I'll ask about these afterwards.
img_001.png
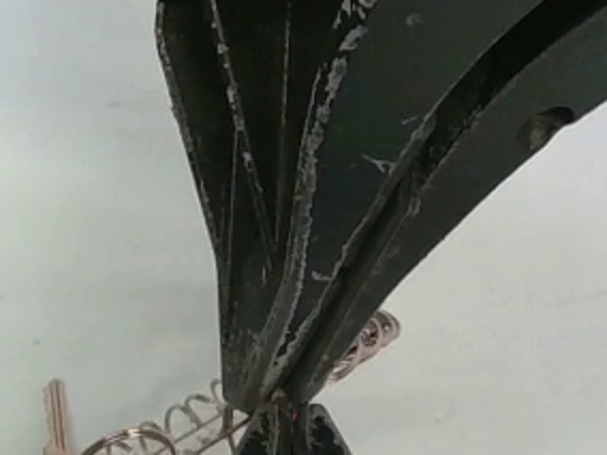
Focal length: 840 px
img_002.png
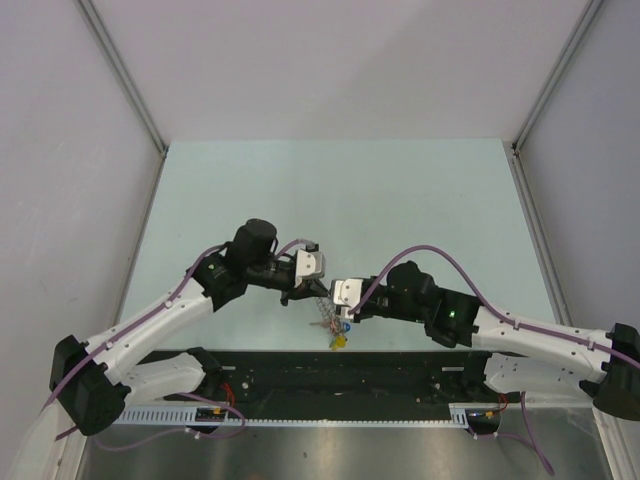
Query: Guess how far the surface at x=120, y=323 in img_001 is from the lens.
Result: 35.0 centimetres
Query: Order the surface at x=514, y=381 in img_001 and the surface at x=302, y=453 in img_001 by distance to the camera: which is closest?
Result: the surface at x=302, y=453 in img_001
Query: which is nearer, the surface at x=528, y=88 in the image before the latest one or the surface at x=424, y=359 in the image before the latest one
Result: the surface at x=528, y=88 in the image before the latest one
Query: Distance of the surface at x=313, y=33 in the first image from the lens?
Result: 14.0 centimetres
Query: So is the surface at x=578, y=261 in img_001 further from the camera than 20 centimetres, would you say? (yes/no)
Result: yes
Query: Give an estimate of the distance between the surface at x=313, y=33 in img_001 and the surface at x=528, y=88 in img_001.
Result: 3.9 centimetres
